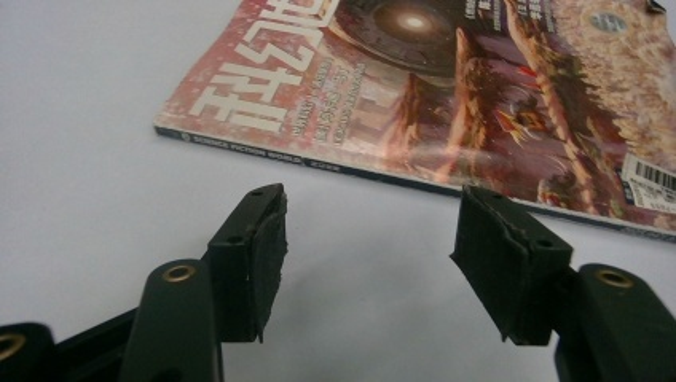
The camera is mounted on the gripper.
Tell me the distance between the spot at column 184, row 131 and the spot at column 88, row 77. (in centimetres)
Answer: 7.0
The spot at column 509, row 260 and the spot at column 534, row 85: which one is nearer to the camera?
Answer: spot at column 509, row 260
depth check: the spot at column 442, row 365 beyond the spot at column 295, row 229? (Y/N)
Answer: N.
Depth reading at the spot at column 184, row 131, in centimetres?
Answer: 14.8
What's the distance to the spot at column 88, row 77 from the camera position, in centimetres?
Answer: 17.1
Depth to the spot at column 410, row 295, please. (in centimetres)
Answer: 11.7
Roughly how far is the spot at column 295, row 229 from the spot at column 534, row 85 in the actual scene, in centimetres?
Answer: 14.9
